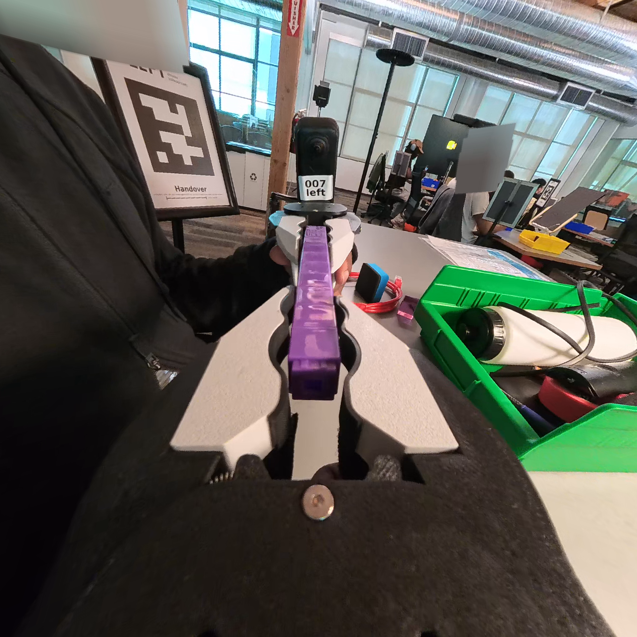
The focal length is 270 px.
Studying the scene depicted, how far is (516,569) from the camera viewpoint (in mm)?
44

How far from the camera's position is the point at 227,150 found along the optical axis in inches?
138.48

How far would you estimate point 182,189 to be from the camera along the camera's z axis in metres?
0.577

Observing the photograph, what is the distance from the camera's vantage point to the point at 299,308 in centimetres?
12.5

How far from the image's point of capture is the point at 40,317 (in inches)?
6.47

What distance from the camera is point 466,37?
3.911 meters

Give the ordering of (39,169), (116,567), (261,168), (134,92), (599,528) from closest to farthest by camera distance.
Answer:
(116,567) → (39,169) → (599,528) → (134,92) → (261,168)

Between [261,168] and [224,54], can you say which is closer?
[261,168]

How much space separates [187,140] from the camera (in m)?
0.580

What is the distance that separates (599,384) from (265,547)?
0.347 meters

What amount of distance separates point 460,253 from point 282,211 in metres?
0.674

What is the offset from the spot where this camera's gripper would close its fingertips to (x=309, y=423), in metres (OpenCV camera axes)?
(-0.005, 0.104, 0.074)

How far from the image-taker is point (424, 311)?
13.35 inches

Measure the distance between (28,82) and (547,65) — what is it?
646.5 centimetres

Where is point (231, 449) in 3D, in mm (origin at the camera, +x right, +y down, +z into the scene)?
(-21, 31, 64)

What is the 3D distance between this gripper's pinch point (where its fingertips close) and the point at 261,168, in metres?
4.088

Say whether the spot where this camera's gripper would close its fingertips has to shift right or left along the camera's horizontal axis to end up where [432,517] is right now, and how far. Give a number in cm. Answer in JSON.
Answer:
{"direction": "right", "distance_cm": 2.4}

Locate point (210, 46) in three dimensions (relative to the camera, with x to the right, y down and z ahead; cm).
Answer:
(-165.6, -418.3, 411.1)

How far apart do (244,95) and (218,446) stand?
5866mm

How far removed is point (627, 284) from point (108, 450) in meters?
4.414

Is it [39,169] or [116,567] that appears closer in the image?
[116,567]

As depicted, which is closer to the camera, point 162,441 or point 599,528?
point 162,441

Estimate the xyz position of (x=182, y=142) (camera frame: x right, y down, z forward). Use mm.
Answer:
(-291, -376, 572)

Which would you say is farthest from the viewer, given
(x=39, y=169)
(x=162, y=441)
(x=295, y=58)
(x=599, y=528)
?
(x=295, y=58)

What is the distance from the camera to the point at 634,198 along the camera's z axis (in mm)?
4960

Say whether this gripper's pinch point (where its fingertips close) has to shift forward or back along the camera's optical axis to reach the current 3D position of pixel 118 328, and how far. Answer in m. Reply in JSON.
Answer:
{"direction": "forward", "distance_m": 0.056}
